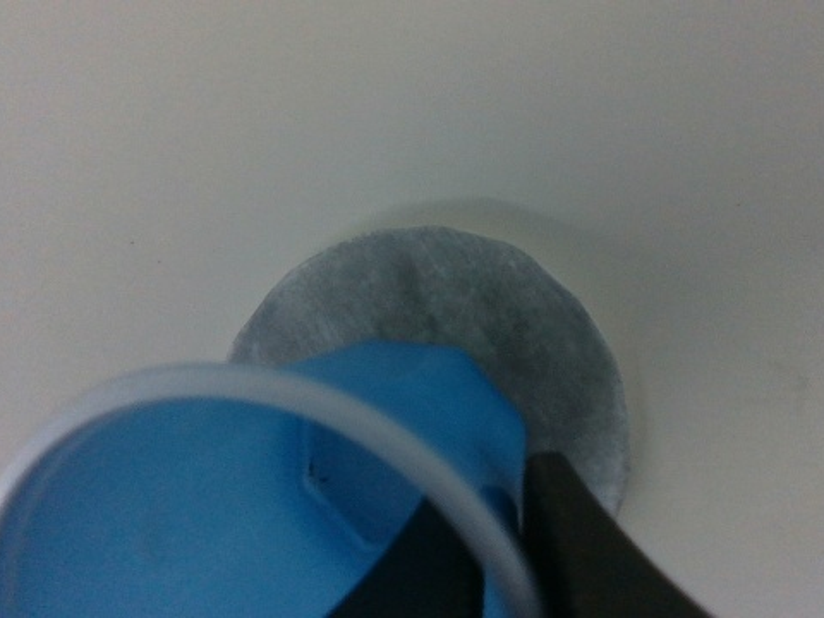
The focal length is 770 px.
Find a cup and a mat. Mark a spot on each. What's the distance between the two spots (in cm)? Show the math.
Cup: pixel (237, 498), depth ~ 16.2 cm
Mat: pixel (424, 309), depth ~ 17.0 cm
Gap across the image ~ 5.5 cm
Depth gap = 17.0 - 16.2 = 0.8 cm
Straight-line distance = sqrt(gap across the image**2 + depth gap**2) = sqrt(5.5**2 + 0.8**2) = 5.6 cm
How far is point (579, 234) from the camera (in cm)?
16.9
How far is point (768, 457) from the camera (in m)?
0.163
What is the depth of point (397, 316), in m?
0.171
